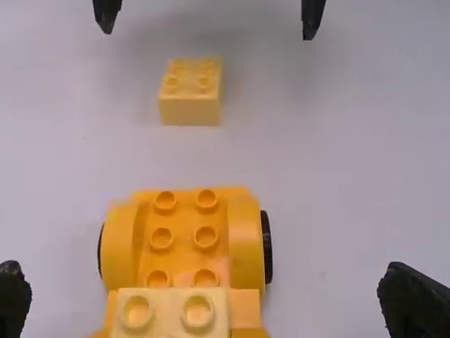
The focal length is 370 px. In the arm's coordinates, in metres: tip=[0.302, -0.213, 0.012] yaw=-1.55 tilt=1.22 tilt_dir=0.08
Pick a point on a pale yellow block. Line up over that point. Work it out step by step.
Pale yellow block: at (166, 321)
Spot straight below the gripper: (209, 302)
Gap right in the image: about -0.012 m
Gap up in the image: about -0.005 m
Image right, in the arm's axes = (cos(yaw), sin(yaw)) = (cos(-1.55), sin(-1.55)) = (0.021, -1.000)
Image up, in the arm's axes = (-sin(yaw), cos(yaw)) = (1.000, 0.021)
Move = gap right * image right + gap up * image up = -0.012 * (0.021, -1.000) + (-0.005) * (1.000, 0.021) = (-0.005, 0.012) m
Target = tip + move = (0.302, -0.213) + (-0.005, 0.012) = (0.297, -0.201) m
Length of the move = sqrt((-0.005)^2 + 0.012^2) = 0.013 m
Lined up before the move (within 0.02 m)? 0.013 < 0.02, so yes
